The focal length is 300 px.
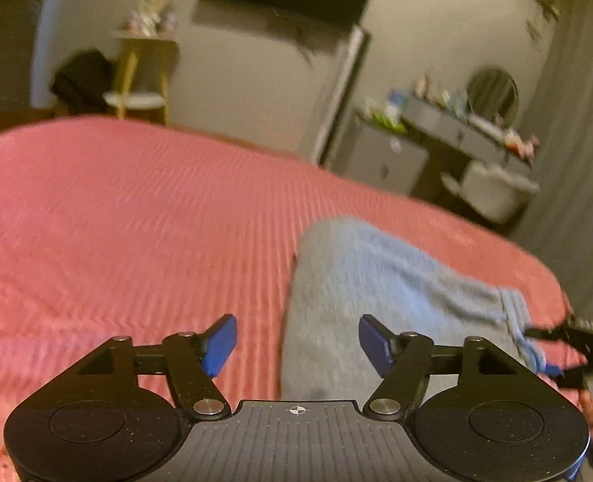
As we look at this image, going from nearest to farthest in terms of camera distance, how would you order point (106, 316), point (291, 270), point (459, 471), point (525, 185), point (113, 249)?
1. point (459, 471)
2. point (106, 316)
3. point (113, 249)
4. point (291, 270)
5. point (525, 185)

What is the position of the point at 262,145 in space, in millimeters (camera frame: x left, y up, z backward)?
(231, 642, -1950)

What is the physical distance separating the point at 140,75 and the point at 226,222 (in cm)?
183.5

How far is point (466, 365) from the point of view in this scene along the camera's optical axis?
0.236 ft

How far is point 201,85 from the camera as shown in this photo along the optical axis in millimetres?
1722

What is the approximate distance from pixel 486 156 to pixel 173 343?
1874 mm

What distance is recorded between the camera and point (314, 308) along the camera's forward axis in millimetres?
271

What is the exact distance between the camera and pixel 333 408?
61mm

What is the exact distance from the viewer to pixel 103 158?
453 millimetres

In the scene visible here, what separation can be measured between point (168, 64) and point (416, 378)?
2.143 metres

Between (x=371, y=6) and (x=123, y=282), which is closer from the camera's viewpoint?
(x=123, y=282)

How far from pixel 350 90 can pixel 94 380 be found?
1755mm

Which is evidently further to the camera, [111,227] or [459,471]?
[111,227]

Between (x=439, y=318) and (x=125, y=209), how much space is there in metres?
0.424

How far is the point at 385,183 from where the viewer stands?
5.323 ft

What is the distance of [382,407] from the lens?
6.1 centimetres

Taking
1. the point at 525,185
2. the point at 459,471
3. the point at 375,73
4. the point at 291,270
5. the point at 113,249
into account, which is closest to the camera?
the point at 459,471

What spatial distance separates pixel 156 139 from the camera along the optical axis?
56.2 cm

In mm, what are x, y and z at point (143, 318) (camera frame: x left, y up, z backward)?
(148, -73, -257)

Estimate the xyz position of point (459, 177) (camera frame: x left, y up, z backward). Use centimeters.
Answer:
(-98.0, 38.8, -160.5)

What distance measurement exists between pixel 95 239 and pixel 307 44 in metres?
1.800

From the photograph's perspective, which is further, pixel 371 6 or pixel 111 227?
pixel 371 6

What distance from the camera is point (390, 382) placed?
7.1 cm
